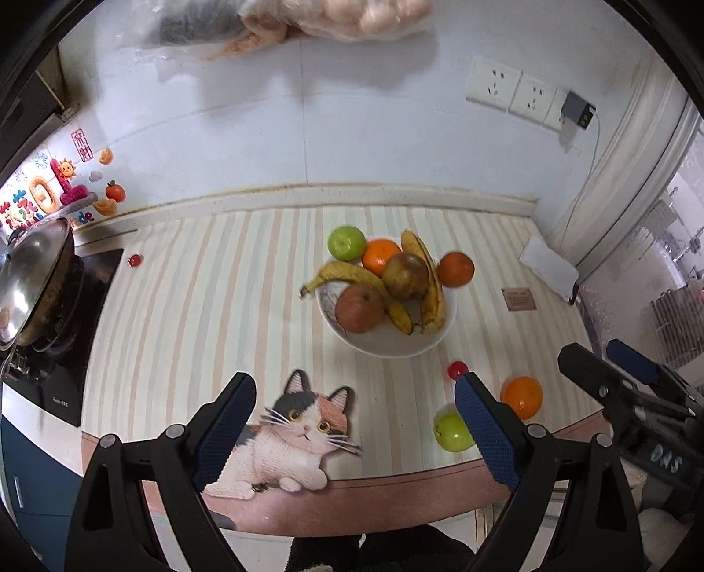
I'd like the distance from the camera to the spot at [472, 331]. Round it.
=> approximately 39 cm
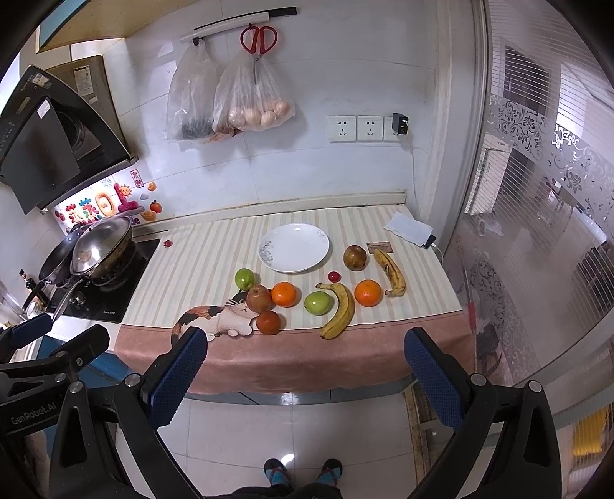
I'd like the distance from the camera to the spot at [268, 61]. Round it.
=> approximately 47 cm
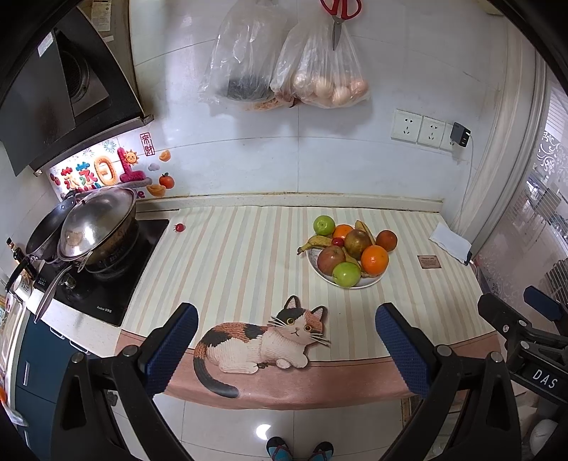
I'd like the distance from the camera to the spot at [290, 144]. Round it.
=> approximately 55 cm
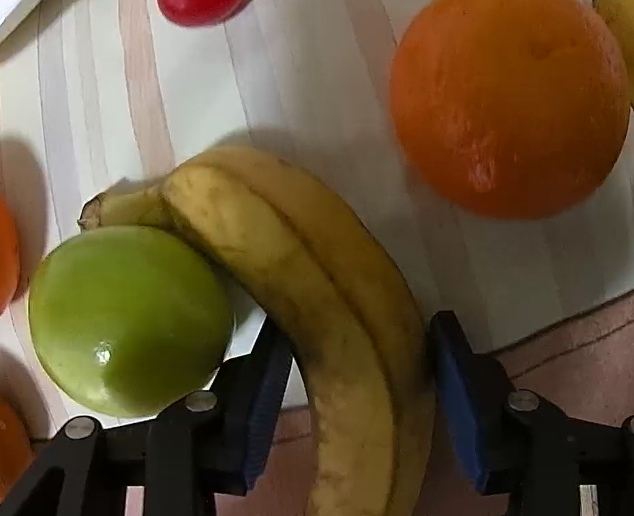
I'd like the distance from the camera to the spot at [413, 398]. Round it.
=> approximately 10 cm
